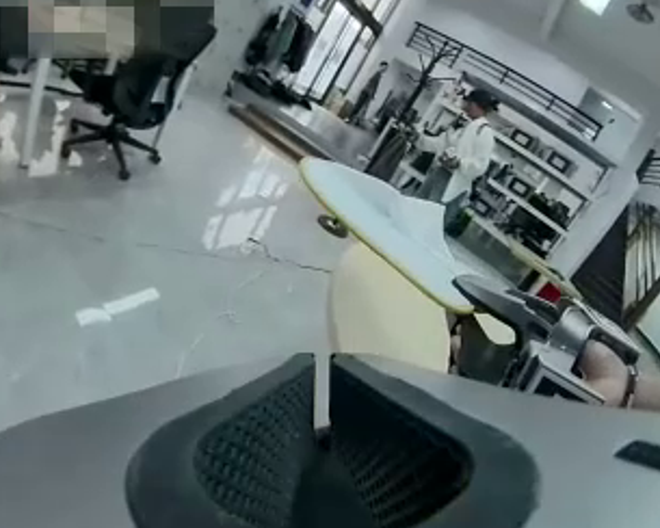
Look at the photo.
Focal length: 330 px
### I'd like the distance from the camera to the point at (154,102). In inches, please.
65

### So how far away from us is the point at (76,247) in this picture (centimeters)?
125

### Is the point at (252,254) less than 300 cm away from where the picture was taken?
yep

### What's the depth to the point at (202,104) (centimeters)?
380

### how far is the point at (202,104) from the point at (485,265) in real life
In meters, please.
4.19

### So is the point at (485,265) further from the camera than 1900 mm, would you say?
yep

